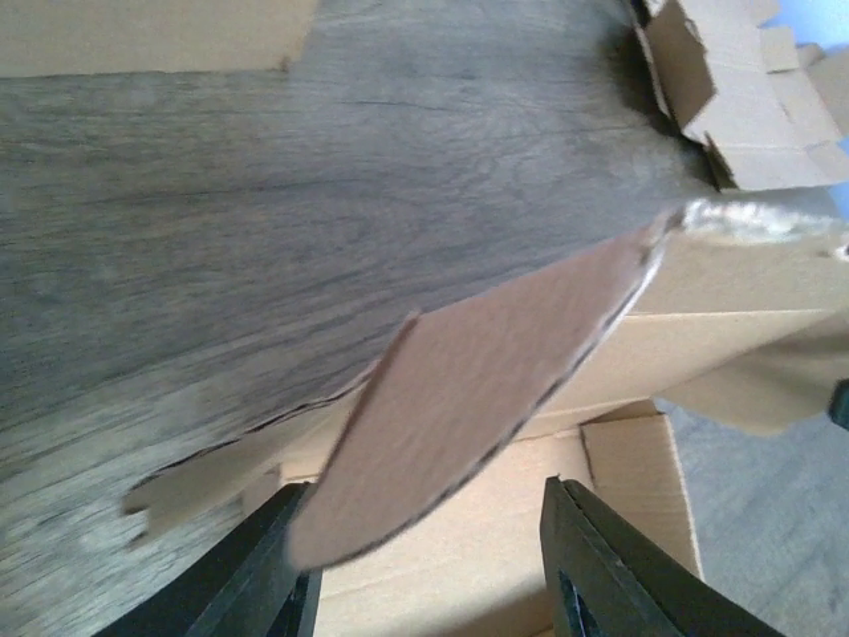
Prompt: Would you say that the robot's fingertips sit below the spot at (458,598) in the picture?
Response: no

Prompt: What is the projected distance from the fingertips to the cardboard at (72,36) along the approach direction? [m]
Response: 0.148m

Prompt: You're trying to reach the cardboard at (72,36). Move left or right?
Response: left

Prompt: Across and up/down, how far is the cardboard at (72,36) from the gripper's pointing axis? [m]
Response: 0.134m left, 0.088m up

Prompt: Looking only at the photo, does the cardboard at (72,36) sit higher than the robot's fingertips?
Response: yes

